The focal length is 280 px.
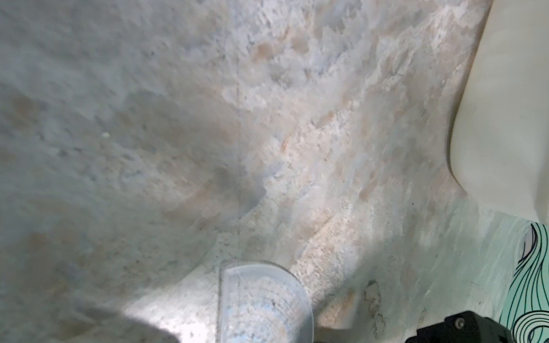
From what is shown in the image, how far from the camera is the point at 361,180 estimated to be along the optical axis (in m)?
0.148

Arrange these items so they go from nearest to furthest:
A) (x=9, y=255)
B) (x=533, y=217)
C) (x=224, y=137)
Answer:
1. (x=9, y=255)
2. (x=224, y=137)
3. (x=533, y=217)

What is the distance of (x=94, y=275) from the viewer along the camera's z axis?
0.236ft

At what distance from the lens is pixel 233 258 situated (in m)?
0.101

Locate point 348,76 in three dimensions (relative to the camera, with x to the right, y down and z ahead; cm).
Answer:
(3.2, -3.8, 12.8)

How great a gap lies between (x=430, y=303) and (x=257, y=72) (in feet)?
0.874

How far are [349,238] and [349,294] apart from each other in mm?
35

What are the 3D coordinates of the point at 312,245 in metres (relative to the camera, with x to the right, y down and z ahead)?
(0.017, 0.033, 0.129)

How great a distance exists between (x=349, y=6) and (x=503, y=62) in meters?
0.138

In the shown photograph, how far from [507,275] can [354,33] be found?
643mm

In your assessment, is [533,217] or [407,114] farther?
[533,217]

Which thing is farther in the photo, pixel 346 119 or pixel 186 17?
pixel 346 119

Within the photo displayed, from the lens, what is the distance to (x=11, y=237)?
0.061 m

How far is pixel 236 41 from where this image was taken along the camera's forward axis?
0.091 meters

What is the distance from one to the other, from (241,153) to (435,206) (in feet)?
0.617

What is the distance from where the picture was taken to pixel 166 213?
0.083m

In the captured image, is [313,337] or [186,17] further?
[313,337]

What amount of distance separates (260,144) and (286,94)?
20mm

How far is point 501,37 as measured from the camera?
0.657 ft

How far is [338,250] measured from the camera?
144 millimetres

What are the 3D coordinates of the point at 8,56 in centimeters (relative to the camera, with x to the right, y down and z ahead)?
(-5.3, -2.1, 5.9)

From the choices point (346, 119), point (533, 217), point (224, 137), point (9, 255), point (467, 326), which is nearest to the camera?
point (9, 255)

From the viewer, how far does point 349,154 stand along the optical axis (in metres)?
0.138
